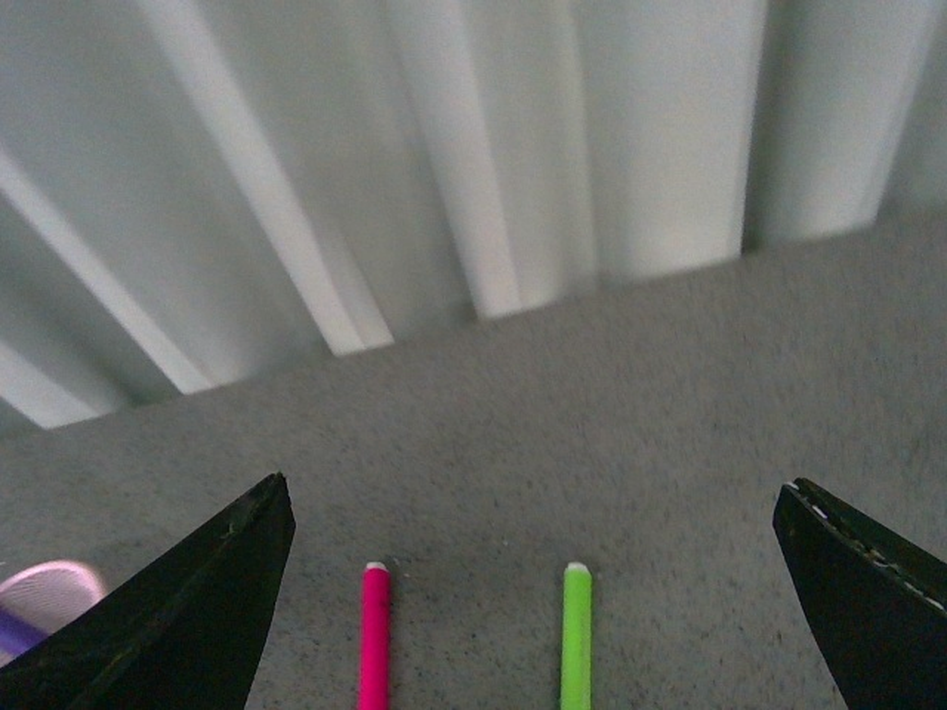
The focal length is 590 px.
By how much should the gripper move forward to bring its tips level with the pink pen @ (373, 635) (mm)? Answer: Roughly 137 mm ahead of the tips.
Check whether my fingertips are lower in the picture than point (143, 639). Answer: No.
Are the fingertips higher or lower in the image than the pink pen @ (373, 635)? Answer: The fingertips are higher in the image.
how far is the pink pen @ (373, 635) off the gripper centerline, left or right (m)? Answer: 0.066 m left or so.
